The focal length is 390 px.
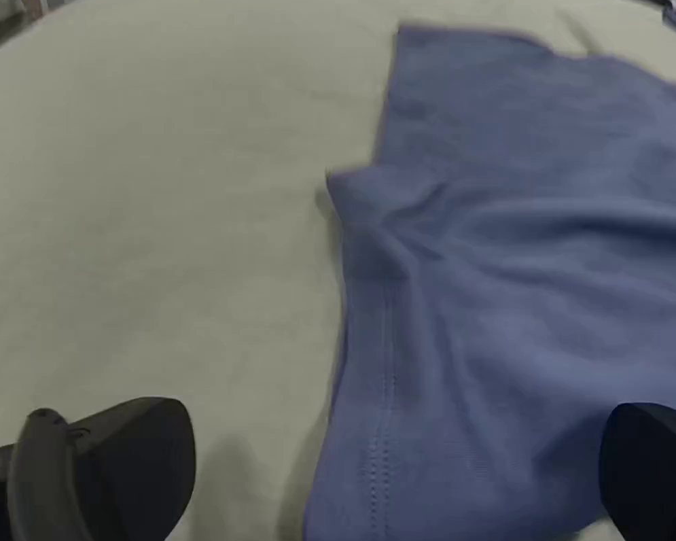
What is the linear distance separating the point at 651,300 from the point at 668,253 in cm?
3.5

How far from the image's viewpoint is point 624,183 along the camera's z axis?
0.167m

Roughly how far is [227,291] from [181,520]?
82mm

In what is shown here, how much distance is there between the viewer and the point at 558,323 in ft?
0.403

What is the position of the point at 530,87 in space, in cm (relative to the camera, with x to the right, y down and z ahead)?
(13.5, -13.0, 22.9)

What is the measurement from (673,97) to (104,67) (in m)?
0.537

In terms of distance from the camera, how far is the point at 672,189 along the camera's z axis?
163 mm

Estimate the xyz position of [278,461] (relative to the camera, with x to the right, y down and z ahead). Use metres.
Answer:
(-0.019, 0.057, 0.107)

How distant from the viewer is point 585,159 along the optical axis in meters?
0.179

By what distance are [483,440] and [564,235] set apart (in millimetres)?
98

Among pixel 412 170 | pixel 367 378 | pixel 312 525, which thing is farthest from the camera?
pixel 412 170

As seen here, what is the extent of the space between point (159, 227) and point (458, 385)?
138 mm

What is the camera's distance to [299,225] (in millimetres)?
160

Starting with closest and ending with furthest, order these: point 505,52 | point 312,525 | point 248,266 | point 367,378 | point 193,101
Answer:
1. point 312,525
2. point 367,378
3. point 248,266
4. point 193,101
5. point 505,52

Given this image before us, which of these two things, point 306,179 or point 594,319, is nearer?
point 594,319

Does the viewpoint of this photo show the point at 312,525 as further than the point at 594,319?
No

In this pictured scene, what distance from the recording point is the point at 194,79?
248mm

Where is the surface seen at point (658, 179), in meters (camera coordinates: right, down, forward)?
(0.187, -0.049, 0.167)

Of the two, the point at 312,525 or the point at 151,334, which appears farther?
the point at 151,334

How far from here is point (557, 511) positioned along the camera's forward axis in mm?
87

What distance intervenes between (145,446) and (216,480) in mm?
37

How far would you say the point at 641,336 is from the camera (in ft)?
0.380

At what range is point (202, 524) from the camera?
9.6 centimetres
